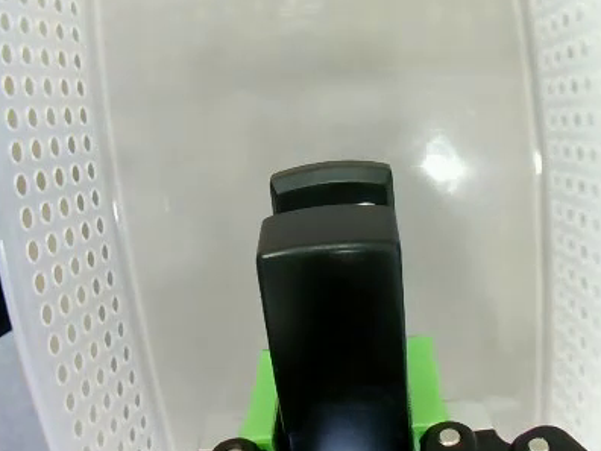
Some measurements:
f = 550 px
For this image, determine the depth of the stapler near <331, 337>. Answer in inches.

about 4.1 in

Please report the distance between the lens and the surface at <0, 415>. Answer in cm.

about 141.2 cm

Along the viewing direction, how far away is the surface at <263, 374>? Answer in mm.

about 137 mm

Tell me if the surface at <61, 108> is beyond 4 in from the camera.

yes

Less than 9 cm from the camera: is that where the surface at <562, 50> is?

no

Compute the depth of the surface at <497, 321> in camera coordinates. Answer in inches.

about 9.0 in

